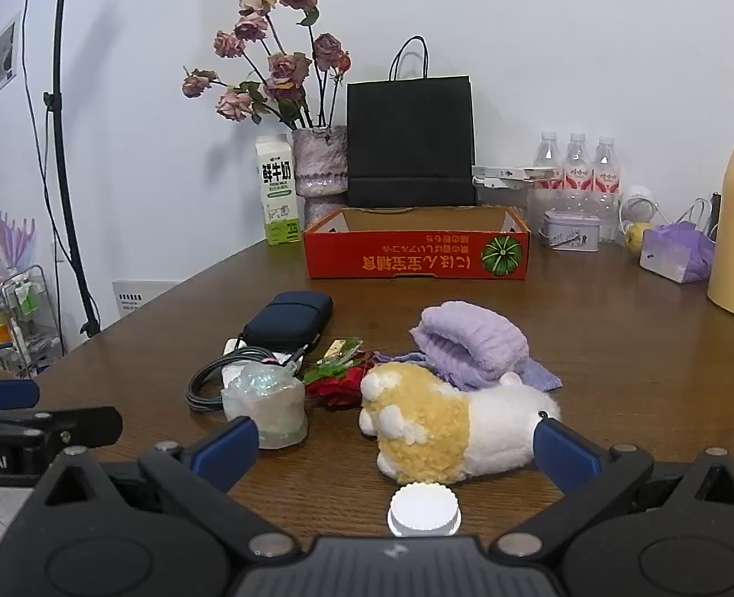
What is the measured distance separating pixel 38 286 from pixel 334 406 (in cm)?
191.4

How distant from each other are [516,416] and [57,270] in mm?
1902

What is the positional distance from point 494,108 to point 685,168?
44.4 centimetres

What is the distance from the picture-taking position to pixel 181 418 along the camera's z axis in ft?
1.08

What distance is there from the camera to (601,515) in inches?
2.32

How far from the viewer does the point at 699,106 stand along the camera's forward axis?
24.78 inches

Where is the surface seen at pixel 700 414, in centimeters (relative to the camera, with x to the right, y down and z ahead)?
(27.6, 9.3, 26.1)

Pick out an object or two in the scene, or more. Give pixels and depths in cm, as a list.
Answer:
- box (417,246): 58.9 cm

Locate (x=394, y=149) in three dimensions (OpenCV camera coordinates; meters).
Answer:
(0.050, -0.292, 0.795)

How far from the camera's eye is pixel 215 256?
116.6cm

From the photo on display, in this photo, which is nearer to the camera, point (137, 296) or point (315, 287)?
point (315, 287)

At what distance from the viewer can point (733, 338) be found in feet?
1.19

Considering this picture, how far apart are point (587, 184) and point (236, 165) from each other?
0.84 metres

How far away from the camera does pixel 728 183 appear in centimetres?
40.6

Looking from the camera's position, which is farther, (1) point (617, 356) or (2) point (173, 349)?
(2) point (173, 349)

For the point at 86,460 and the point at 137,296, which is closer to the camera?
the point at 86,460

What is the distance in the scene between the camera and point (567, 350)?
1.267 feet

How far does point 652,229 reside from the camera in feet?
1.89
